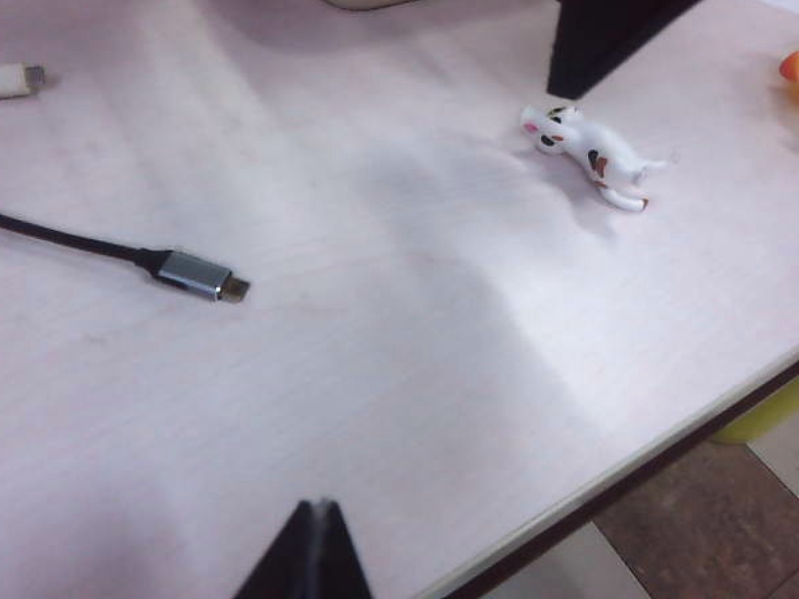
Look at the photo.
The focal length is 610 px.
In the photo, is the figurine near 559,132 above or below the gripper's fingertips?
In the photo, the figurine near 559,132 is above the gripper's fingertips.
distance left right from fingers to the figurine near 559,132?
I'd say 7.6 centimetres to the right.
